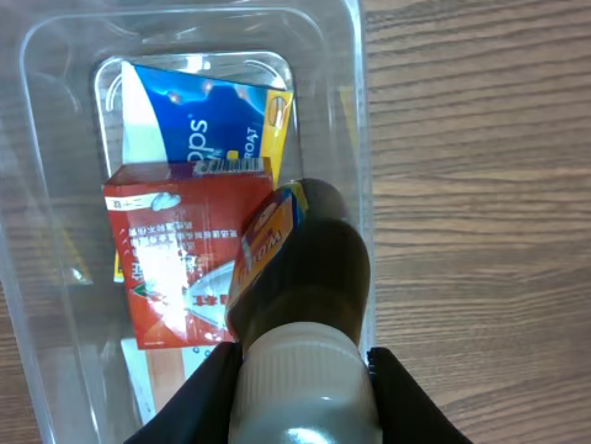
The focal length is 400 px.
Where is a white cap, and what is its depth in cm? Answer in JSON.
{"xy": [304, 396], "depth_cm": 7.1}
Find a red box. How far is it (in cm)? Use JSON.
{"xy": [181, 205], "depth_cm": 17.7}
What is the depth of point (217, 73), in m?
0.222
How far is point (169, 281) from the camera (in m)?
0.185
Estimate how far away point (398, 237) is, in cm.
26.3
